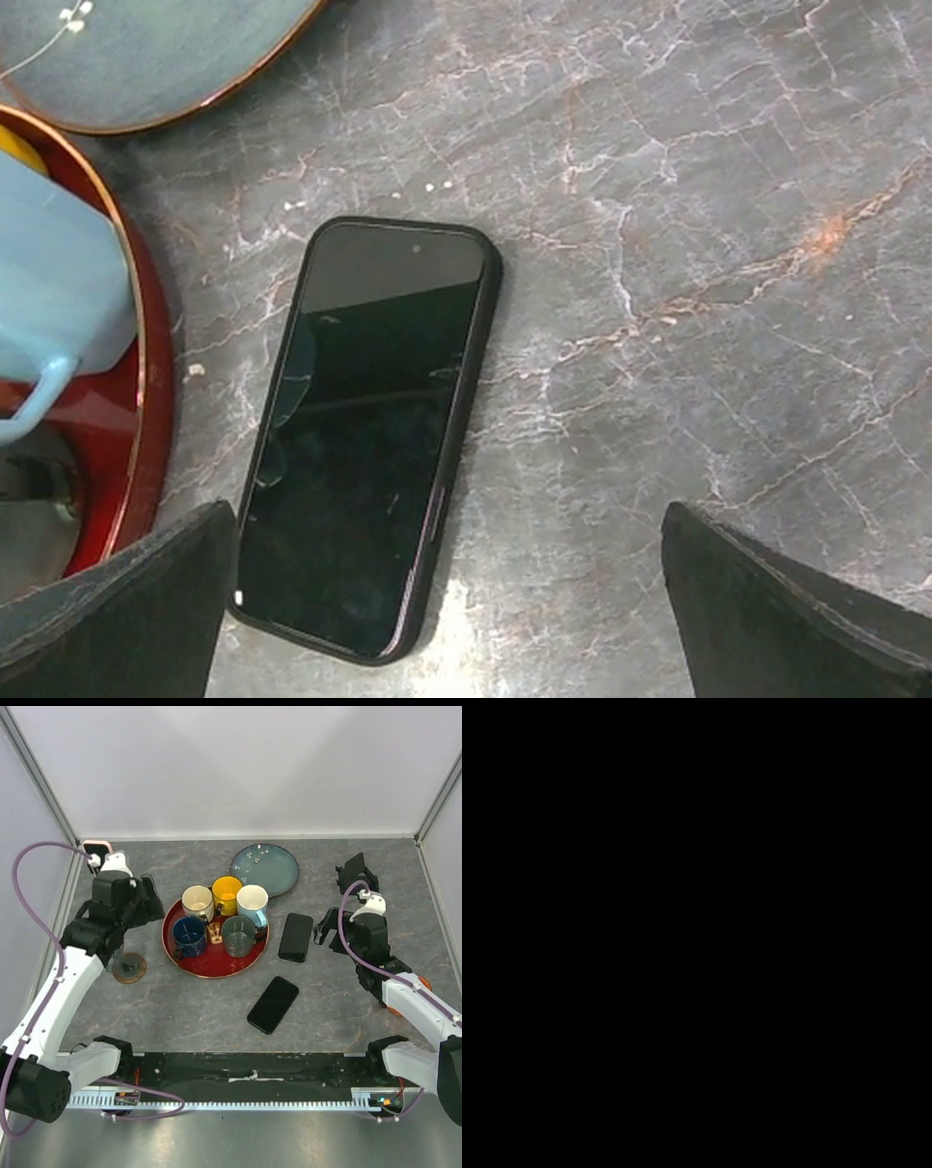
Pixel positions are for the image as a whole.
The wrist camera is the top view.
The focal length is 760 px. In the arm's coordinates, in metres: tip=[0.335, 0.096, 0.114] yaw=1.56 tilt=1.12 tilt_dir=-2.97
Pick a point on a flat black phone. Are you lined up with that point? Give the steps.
Flat black phone: at (366, 438)
Where the gripper would land if lowered straight down: (558, 547)
Offset right in the image ~ -0.062 m
Offset up in the image ~ 0.038 m
Image right, in the arm's axes = (cos(yaw), sin(yaw)) = (cos(1.56), sin(1.56)) = (0.011, 1.000)
Image up, in the arm's axes = (-sin(yaw), cos(yaw)) = (-1.000, 0.011)
Move = offset right * image right + offset up * image up = -0.062 * (0.011, 1.000) + 0.038 * (-1.000, 0.011) = (-0.039, -0.062) m
Target = tip + move = (0.335, 0.096) + (-0.039, -0.062) = (0.296, 0.034) m
Length of the move = sqrt((-0.039)**2 + (-0.062)**2) = 0.073 m
Lined up (within 0.02 m)? 0.073 >= 0.02, so no
